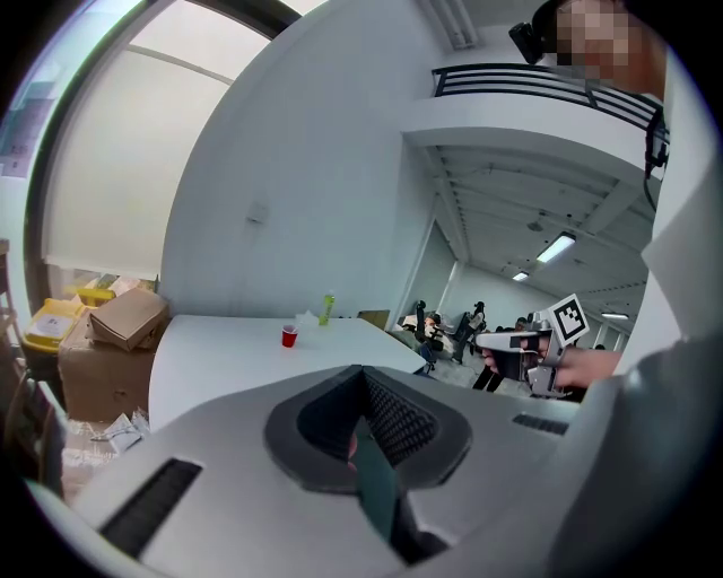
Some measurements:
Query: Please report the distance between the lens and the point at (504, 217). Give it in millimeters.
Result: 2277mm
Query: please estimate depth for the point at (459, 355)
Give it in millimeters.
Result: 3722mm
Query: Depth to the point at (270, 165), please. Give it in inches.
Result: 24.8in
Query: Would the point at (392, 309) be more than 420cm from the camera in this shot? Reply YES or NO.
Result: NO
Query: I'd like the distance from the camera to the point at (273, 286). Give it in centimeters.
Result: 87.1cm
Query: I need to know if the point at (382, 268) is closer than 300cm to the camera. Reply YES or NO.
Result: YES
